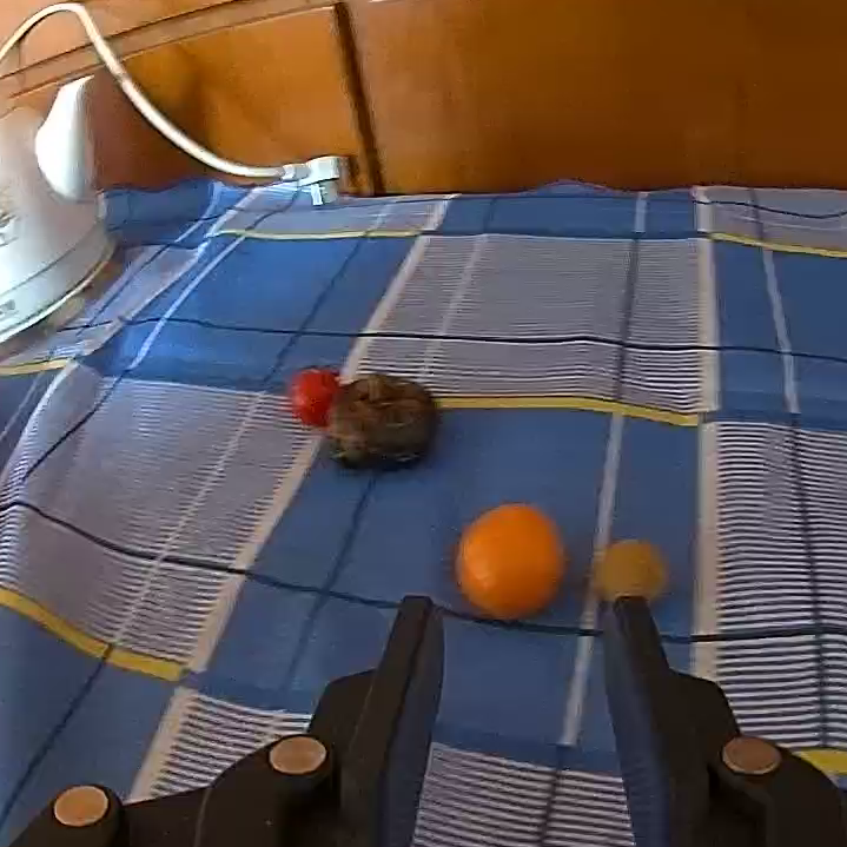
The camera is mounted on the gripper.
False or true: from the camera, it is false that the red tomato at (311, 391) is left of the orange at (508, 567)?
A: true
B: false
B: false
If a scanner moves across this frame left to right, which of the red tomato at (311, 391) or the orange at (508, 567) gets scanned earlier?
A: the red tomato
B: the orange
A: the red tomato
